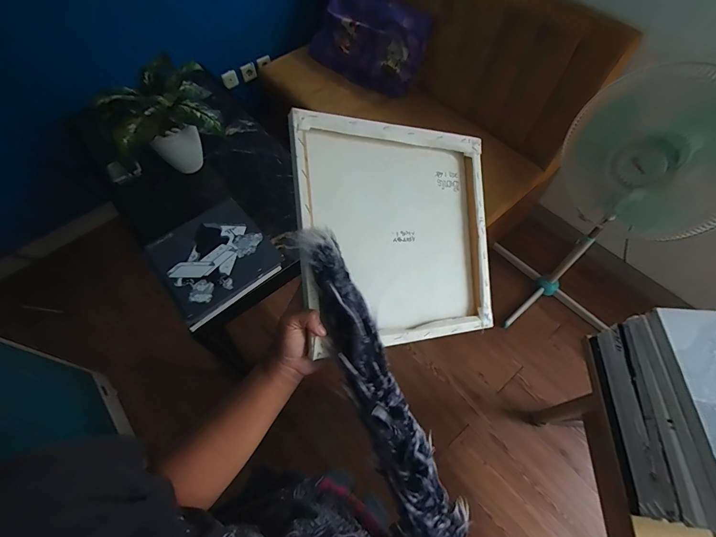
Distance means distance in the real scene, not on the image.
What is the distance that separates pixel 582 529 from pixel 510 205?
1.137 m

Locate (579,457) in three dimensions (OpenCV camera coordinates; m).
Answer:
(0.785, 0.673, 1.225)

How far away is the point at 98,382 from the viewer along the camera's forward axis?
1.316 metres

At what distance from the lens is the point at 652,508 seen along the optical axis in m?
0.522

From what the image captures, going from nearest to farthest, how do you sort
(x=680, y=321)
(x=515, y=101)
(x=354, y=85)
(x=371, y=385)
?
(x=371, y=385), (x=680, y=321), (x=515, y=101), (x=354, y=85)

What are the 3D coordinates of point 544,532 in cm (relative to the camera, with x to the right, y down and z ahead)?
(62.5, 88.4, 115.5)

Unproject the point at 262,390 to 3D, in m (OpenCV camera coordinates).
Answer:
(-0.116, 0.147, 0.416)

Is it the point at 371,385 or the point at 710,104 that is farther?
the point at 710,104

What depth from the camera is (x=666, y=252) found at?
1313mm

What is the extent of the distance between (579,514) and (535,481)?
14.7 cm

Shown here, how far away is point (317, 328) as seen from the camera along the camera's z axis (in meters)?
0.401

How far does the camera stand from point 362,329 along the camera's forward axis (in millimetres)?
396

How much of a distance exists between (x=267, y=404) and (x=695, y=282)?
1.636 m

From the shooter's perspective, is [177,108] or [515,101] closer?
[177,108]

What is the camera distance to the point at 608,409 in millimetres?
642

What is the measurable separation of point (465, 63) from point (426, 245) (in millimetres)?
1280

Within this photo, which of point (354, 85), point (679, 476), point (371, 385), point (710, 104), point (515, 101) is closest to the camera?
point (371, 385)

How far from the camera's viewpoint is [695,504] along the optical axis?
45.8cm

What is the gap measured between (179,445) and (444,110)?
1.596 m

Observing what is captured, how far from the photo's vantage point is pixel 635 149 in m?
0.870

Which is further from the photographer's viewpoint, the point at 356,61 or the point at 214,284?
the point at 356,61

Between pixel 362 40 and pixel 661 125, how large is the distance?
1286 mm

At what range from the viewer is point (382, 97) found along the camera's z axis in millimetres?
1636
